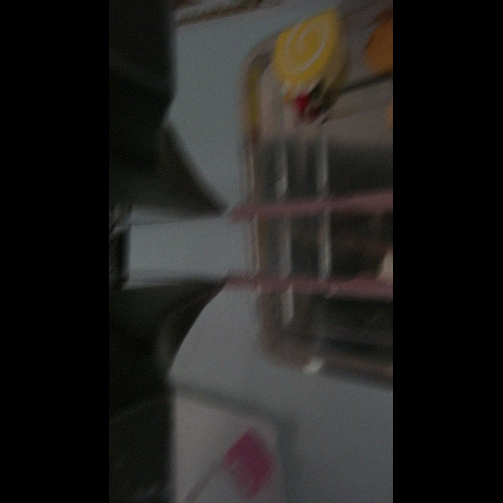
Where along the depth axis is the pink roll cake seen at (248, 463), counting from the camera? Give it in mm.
Maybe 314 millimetres.

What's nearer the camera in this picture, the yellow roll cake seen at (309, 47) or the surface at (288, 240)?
The yellow roll cake seen at (309, 47).

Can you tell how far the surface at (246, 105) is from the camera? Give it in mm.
That's 277 millimetres.

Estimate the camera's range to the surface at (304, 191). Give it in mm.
Looks like 269 millimetres.

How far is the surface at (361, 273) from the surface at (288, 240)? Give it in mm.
About 82 millimetres, straight-line.

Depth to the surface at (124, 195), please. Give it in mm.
Roughly 80 millimetres from the viewpoint.

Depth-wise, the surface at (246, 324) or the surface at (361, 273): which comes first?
It's the surface at (361, 273).

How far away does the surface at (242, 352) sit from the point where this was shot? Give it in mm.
339 millimetres from the camera.

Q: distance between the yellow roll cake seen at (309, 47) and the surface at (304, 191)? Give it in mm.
Just about 122 millimetres.

